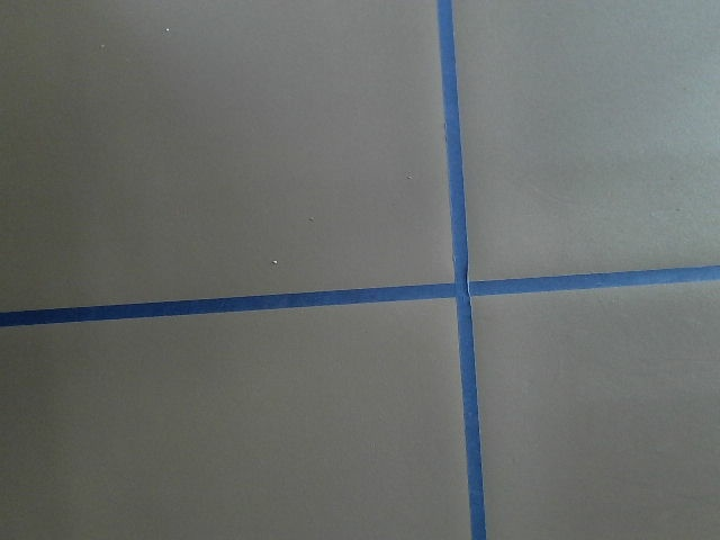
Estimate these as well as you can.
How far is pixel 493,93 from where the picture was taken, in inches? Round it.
14 inches.

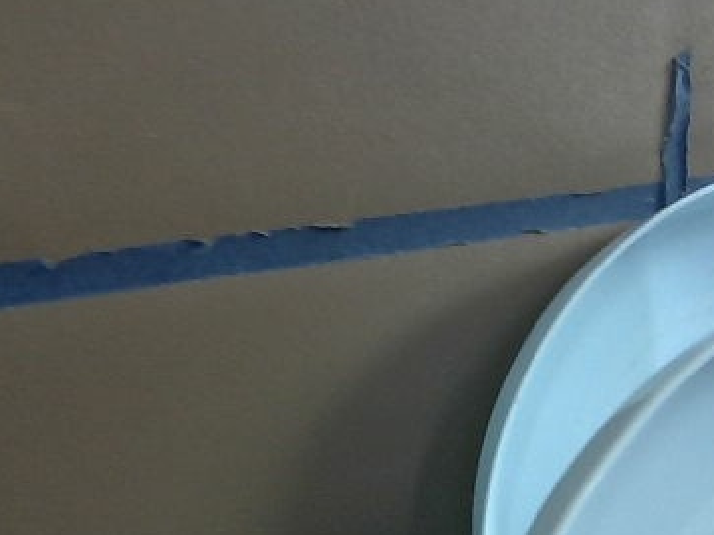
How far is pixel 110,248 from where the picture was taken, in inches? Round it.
8 inches.

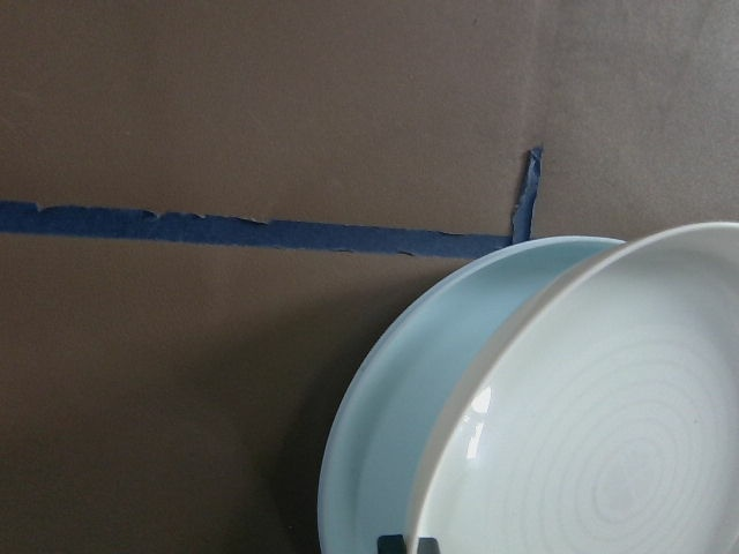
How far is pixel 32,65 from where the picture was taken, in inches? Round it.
6 inches.

